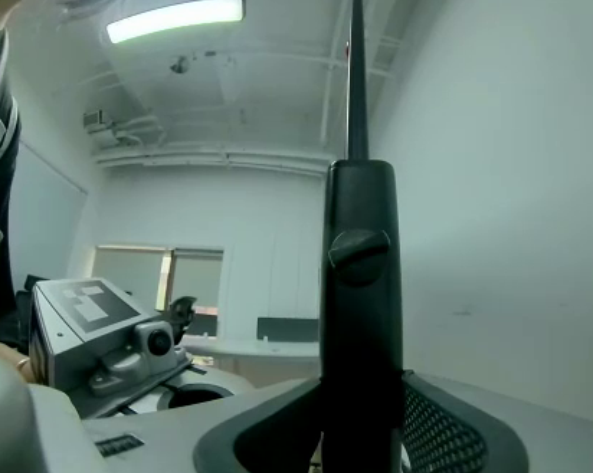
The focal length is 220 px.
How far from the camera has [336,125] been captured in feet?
8.33

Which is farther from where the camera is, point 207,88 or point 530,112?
point 207,88

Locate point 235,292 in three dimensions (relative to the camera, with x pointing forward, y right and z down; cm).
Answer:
(227.6, -64.8, 56.4)

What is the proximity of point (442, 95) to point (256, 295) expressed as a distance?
7.355 ft

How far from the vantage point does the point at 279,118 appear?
8.977ft

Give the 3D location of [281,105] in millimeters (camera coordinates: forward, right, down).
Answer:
(2564, -247, -1580)

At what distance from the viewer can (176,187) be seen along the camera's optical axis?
275.1cm

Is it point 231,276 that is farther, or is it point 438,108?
point 231,276

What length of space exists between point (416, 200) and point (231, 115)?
262.2cm

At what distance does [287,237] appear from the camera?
97.07 inches

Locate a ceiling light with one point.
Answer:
(174, 20)

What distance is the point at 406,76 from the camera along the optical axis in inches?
53.53

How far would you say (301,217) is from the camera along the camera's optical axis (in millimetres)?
2536

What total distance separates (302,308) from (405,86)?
2200 millimetres

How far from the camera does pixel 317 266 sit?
2343 mm

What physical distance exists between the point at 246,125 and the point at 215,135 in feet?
1.55

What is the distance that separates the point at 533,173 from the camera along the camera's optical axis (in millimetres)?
362
